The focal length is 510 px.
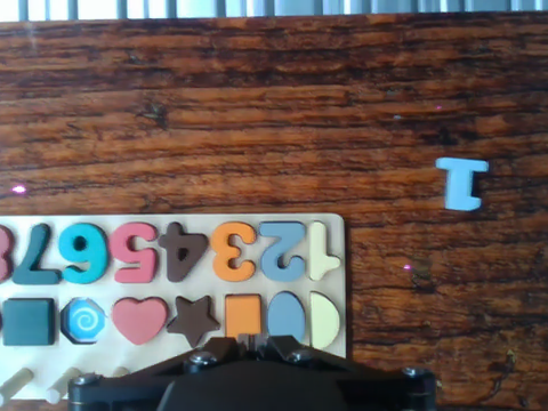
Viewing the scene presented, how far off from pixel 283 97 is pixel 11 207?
23.6 centimetres

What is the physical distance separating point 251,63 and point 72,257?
8.27 inches

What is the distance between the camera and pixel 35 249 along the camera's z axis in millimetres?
398

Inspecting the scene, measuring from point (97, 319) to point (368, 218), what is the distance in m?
0.231

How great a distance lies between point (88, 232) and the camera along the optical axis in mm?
400

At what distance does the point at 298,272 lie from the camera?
408 mm

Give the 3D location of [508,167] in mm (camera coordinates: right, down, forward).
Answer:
(192, -31, 428)

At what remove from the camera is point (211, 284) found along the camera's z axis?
0.411 m

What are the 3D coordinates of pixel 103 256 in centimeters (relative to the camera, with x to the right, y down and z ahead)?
(-13.3, 4.0, 40.0)

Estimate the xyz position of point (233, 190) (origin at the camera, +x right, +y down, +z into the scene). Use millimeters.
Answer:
(-33, -13, 420)

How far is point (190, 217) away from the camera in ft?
1.356

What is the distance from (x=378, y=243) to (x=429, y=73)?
14.5 cm

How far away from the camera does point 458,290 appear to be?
0.427 meters

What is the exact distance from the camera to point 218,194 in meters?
0.419

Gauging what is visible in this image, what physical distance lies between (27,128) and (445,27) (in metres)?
0.349

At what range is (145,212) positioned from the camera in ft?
1.367

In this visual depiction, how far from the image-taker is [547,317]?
0.431 m

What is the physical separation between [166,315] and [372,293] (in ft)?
0.549
